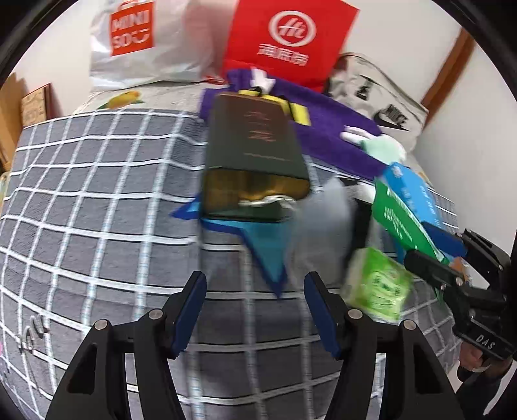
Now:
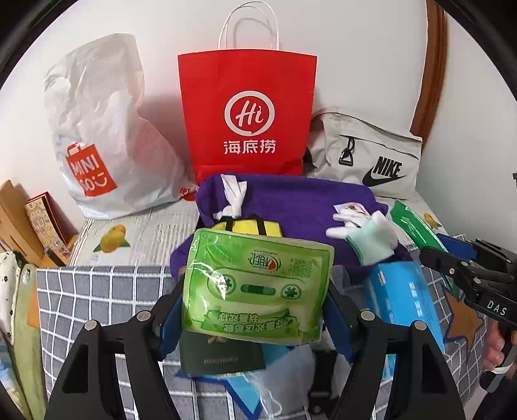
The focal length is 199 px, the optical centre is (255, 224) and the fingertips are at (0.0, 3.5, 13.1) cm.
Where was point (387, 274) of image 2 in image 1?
[402, 169]
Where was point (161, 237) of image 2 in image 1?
[180, 100]
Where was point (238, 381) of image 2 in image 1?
[260, 232]
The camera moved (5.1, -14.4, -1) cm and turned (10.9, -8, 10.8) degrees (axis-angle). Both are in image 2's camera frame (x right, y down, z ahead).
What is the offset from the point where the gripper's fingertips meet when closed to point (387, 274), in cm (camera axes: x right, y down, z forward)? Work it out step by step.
In image 1: (402, 169)
Lens distortion: too large to triangulate
Estimated depth: about 21.4 cm
Right of the camera: about 17.4 cm
Down from the camera: about 6.6 cm
From the fingertips = (right, down, depth) - fingertips = (17.4, 6.6, 21.4) - (0.0, 3.5, 13.1) = (17.4, 3.1, 8.3) cm
Between the fingers? no
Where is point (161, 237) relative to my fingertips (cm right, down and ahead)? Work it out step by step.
In image 1: (180, 100)
Lens distortion: too large to triangulate
Estimated depth: about 31.0 cm
Right of the camera: about -15.9 cm
Down from the camera: about 2.3 cm
From the fingertips = (right, down, depth) - fingertips = (-15.9, 2.3, 31.0) - (0.0, 3.5, 13.1) = (-15.9, -1.2, 17.9) cm
Between the fingers? no
